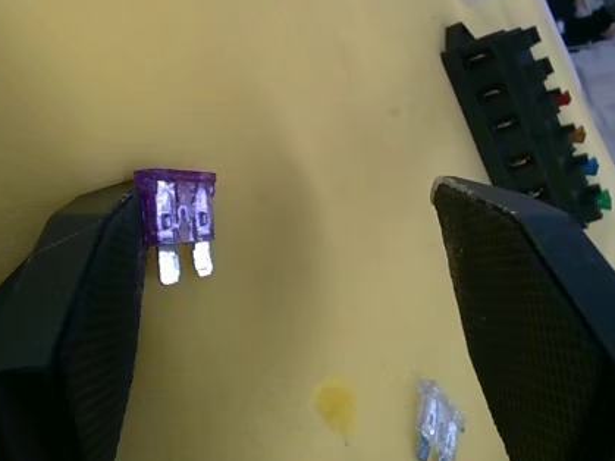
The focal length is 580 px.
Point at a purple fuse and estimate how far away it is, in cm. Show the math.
Position in the image: (173, 207)
Endpoints: (174, 169), (174, 282)
Size in pixels = 282 - 169 = 113 px
Actual size ~ 1.9 cm
Depth = focal length * actual size / size in pixels = 580 * 1.9 / 113 = 9.8 cm
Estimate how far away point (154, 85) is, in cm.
10.8
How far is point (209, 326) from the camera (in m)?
0.10
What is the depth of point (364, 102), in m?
0.17
